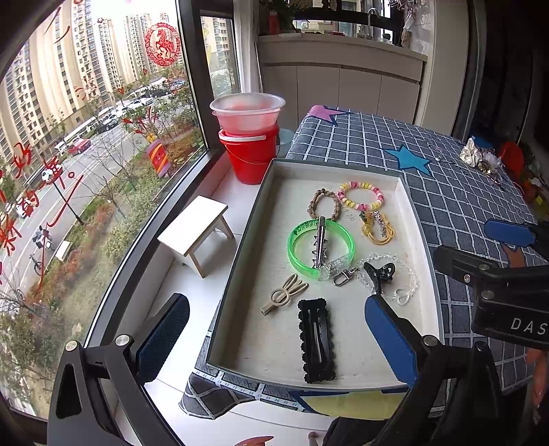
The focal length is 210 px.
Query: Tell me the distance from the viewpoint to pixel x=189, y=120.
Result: 95.9cm
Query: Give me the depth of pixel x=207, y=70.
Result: 85.0cm
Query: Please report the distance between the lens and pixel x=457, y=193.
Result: 30.8cm
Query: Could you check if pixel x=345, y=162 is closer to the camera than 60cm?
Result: Yes
